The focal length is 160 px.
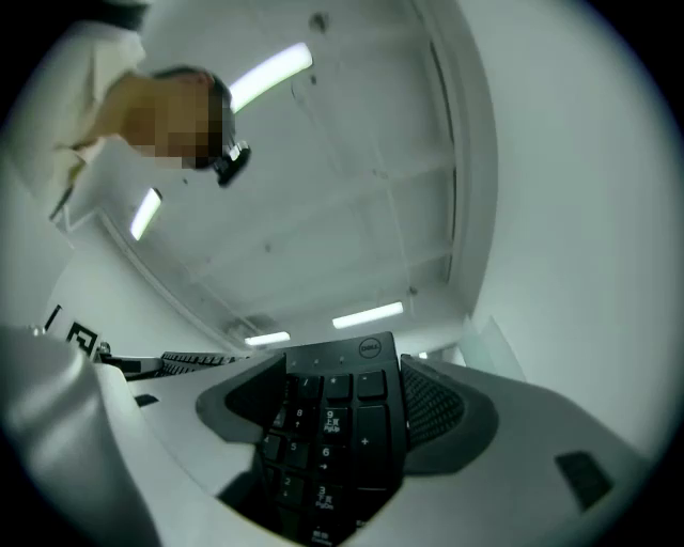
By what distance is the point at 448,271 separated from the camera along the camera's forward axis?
2.994 metres

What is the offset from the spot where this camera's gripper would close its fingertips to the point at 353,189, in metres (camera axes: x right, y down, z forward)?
(0.177, -1.116, 1.705)

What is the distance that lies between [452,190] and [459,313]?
2.137m

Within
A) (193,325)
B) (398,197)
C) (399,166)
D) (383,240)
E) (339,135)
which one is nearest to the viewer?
(339,135)

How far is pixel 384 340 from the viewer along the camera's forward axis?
0.094m

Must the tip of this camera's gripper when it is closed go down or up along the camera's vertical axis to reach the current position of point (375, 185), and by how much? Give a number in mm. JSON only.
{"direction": "up", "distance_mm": 1162}

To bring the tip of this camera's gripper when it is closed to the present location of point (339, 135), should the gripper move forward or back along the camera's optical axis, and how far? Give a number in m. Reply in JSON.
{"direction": "forward", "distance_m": 1.403}

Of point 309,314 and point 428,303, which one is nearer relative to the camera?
point 428,303

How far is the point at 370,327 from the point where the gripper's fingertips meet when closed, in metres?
3.281

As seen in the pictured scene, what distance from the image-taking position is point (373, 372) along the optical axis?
80 millimetres

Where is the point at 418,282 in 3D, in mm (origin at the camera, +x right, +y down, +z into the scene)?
(1711, 120, 3275)

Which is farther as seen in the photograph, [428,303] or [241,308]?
[241,308]

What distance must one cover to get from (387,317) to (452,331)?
126.1 cm

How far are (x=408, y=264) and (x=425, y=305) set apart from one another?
3.357 feet

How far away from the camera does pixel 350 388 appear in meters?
0.075

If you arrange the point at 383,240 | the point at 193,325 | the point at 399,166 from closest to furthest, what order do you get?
the point at 399,166
the point at 383,240
the point at 193,325

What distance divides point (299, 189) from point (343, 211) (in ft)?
2.198

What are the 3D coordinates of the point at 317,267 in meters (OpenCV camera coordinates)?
(-0.389, -0.171, 2.913)

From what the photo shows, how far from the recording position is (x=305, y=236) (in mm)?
2456

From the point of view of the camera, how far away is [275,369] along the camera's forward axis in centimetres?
7.7

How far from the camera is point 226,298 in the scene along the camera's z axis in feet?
10.821

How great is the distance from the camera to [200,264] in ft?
8.547

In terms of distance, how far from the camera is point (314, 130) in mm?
1459

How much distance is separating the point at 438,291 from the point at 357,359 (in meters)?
3.654

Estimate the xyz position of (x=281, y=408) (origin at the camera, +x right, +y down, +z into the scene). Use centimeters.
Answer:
(-3.3, 7.6, 7.5)

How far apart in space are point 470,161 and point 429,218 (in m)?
1.077

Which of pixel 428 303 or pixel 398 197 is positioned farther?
pixel 428 303
